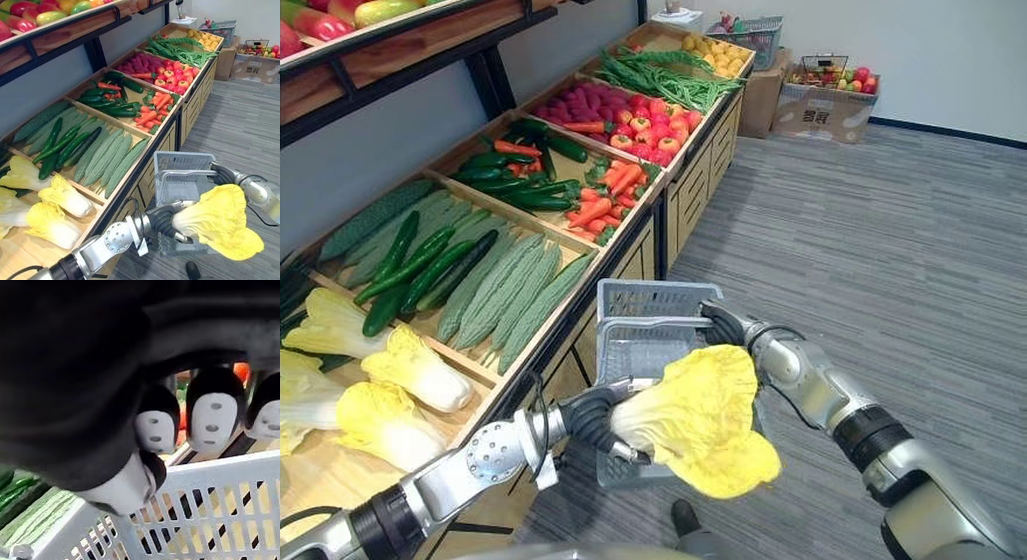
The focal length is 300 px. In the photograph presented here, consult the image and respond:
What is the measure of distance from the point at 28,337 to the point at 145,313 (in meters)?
0.03

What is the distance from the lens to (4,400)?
0.06m

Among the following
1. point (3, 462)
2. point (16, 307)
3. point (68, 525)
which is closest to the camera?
point (16, 307)

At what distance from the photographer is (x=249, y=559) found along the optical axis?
11.11 inches

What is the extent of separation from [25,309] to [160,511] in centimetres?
28.0

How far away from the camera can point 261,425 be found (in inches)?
3.73

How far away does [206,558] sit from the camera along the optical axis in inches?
11.58

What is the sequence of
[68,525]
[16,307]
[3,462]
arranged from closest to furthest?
[16,307], [3,462], [68,525]

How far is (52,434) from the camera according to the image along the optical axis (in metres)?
0.07

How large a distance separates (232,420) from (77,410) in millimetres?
48

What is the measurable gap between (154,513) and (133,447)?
229mm

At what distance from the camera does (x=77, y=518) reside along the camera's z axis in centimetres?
25.2

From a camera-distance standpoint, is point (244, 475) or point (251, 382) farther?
point (244, 475)

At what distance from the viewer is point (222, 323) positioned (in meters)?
0.07

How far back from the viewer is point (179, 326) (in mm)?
72

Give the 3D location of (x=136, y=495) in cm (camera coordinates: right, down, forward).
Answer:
(-0.1, 2.5, 9.8)

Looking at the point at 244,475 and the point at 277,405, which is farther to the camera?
the point at 244,475

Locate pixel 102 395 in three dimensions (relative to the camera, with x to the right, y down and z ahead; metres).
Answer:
(-0.008, -0.005, 0.063)

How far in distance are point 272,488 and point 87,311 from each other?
0.819ft

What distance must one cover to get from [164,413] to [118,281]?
3.9 centimetres

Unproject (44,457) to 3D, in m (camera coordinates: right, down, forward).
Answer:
(-0.022, 0.009, 0.069)

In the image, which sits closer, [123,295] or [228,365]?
[123,295]

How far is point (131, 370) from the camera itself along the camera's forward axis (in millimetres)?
67
